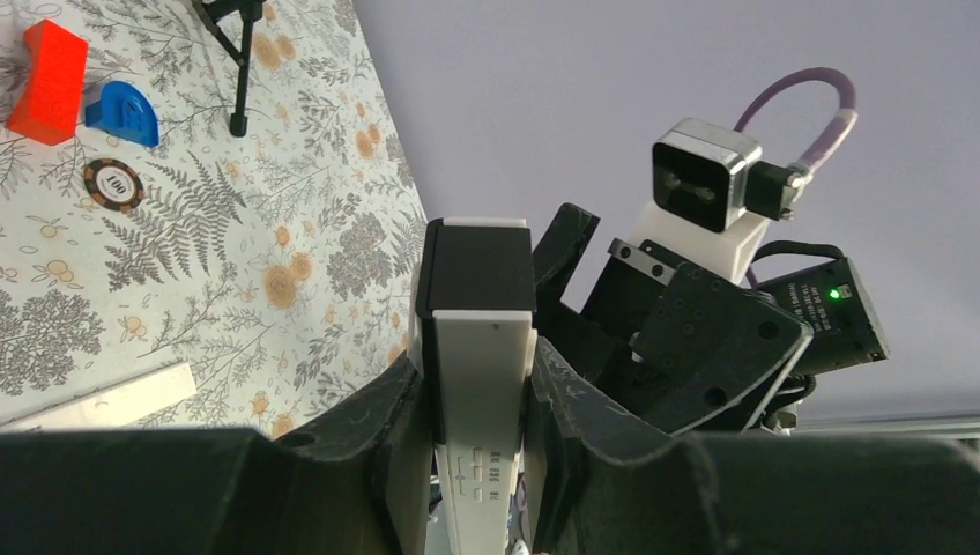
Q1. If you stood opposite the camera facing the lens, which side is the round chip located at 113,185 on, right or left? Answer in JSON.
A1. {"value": "right"}

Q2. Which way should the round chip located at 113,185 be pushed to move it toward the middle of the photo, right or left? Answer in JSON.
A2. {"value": "right"}

